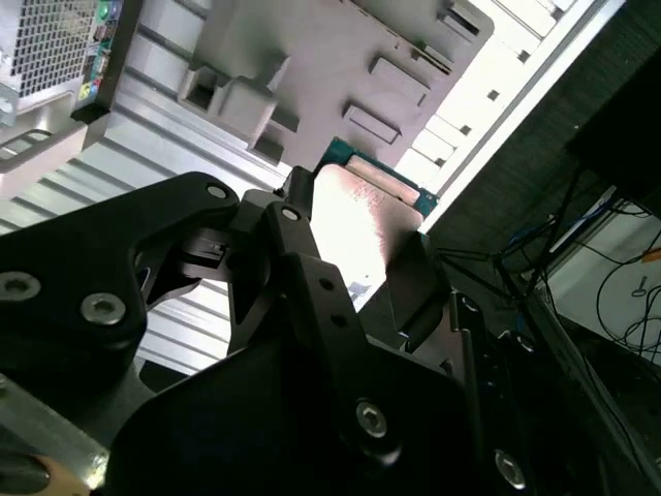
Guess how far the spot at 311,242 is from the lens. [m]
0.106
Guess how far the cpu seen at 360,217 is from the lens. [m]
0.150
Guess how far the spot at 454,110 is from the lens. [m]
0.394
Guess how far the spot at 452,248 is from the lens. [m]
1.464
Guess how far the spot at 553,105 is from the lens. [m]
1.187
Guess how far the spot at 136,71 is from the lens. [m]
0.378
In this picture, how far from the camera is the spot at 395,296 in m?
0.151
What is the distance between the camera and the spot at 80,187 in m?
0.443
